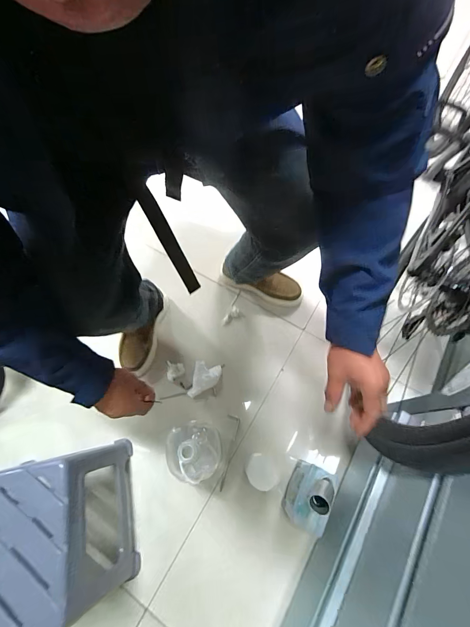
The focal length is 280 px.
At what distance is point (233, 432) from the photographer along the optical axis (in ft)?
2.486

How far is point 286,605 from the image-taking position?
0.598 meters

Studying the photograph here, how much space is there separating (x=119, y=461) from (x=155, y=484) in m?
0.110

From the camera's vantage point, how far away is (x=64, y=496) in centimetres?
49.8

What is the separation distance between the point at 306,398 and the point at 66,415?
28.24 inches

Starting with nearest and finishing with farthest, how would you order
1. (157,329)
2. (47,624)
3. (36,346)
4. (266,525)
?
(36,346) → (47,624) → (266,525) → (157,329)

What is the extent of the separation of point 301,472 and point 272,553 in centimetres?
21.6

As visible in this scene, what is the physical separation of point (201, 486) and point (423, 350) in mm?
712

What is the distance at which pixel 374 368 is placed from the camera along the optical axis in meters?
0.394

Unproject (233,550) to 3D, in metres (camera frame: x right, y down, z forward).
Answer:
(-0.004, 0.567, 0.675)

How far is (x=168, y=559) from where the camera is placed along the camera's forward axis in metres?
0.649

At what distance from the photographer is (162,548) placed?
0.659m

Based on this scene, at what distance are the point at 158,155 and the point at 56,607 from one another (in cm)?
71.4

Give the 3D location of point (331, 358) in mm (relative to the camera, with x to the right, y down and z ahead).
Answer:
(144, 68, 421)

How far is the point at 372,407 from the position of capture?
401mm

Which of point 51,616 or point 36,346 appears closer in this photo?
point 36,346

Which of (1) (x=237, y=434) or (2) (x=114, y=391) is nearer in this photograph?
(2) (x=114, y=391)

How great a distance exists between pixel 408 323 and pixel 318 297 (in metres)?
0.262

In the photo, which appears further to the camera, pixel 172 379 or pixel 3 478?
pixel 172 379

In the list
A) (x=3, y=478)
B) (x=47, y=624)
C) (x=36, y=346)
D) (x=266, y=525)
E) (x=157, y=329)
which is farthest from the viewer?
(x=157, y=329)

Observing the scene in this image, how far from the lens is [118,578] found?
1.988 feet

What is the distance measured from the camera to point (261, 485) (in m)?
0.631

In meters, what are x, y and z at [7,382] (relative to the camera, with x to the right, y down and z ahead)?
(-0.614, 0.186, 0.762)
